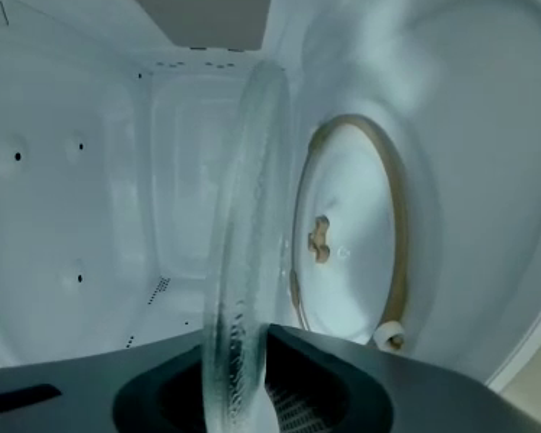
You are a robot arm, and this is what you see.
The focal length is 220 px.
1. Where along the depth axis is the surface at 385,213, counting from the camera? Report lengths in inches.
3.7 in
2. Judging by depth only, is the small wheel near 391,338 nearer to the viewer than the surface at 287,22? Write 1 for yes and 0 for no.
1
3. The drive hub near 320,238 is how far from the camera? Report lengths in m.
0.155 m
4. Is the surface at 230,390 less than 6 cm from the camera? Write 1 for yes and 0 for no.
0
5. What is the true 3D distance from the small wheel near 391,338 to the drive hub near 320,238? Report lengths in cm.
8.7 cm
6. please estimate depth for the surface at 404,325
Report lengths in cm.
7.4 cm
